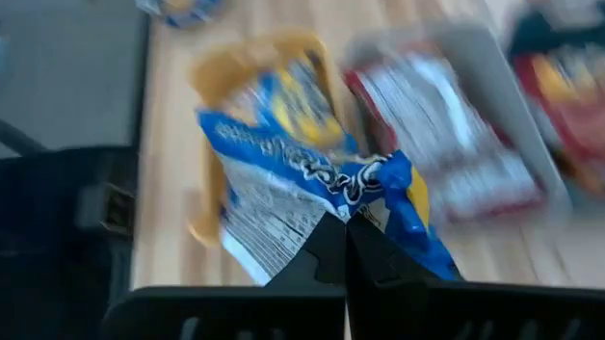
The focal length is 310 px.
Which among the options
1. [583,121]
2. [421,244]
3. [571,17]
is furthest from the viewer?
[571,17]

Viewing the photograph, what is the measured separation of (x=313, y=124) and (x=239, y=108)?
7.6 cm

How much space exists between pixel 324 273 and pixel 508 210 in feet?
0.778

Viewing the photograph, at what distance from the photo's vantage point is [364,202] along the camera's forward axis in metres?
0.096

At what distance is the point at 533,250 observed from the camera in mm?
287

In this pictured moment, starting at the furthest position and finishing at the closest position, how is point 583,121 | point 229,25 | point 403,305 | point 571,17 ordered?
point 229,25
point 571,17
point 583,121
point 403,305

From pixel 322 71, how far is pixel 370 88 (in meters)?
0.050

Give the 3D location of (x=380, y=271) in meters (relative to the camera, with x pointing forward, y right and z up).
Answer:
(0.066, 0.016, -0.021)

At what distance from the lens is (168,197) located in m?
0.367

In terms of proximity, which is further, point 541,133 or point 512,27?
point 512,27

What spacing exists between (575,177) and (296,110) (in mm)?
236

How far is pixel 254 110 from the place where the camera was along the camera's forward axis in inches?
11.03

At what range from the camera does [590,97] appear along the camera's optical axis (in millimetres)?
236

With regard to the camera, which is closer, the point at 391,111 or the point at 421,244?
the point at 421,244

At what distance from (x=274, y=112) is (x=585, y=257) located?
0.309 metres

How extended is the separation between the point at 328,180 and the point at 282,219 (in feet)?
0.102

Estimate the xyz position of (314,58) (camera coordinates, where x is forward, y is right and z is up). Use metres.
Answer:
(0.314, 0.012, 0.111)

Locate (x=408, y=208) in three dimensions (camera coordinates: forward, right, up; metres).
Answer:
(0.095, 0.032, -0.012)

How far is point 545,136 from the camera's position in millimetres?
249

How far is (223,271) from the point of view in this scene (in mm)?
325

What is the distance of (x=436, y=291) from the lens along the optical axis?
0.039 meters

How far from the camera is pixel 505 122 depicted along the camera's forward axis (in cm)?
29.1

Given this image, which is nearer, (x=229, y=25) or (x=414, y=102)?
(x=414, y=102)
